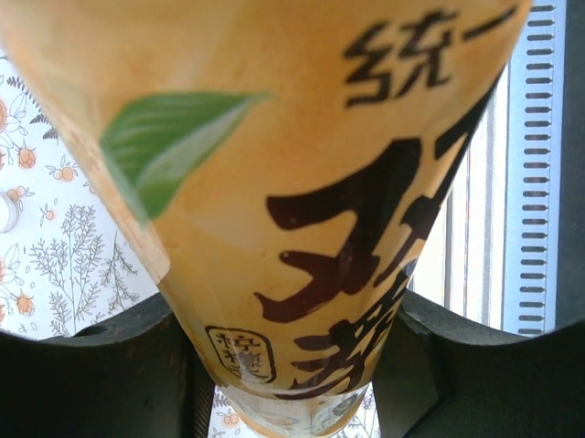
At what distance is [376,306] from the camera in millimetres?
73

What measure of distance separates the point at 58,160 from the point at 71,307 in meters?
0.139

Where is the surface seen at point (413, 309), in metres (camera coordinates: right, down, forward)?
(0.032, 0.023, 0.091)

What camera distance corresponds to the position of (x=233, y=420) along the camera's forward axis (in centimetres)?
31.9

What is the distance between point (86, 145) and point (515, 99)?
324 millimetres

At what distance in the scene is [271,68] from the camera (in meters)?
0.040

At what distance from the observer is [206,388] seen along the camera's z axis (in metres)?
0.111

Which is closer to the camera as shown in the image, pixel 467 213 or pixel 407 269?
pixel 407 269

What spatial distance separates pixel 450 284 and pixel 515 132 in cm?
13.2

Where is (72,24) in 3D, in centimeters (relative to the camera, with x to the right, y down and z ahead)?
(-2.3, -2.1, 3.8)

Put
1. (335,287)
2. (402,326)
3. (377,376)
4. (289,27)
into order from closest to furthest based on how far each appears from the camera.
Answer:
(289,27), (335,287), (402,326), (377,376)

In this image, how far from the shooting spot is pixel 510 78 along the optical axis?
0.282 meters

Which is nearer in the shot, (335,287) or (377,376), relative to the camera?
(335,287)

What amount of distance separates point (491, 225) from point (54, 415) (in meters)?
0.311

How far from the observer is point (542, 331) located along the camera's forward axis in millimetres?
286

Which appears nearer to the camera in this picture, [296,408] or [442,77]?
[442,77]

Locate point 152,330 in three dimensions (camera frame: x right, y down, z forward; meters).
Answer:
(-0.028, 0.023, 0.073)

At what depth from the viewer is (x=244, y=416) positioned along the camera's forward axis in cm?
11.3

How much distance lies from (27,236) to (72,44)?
0.374 meters

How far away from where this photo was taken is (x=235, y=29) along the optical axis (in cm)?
3.7

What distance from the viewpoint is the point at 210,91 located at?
1.61 inches

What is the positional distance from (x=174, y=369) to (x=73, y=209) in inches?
11.95

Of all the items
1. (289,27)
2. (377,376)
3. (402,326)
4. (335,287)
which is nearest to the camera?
(289,27)
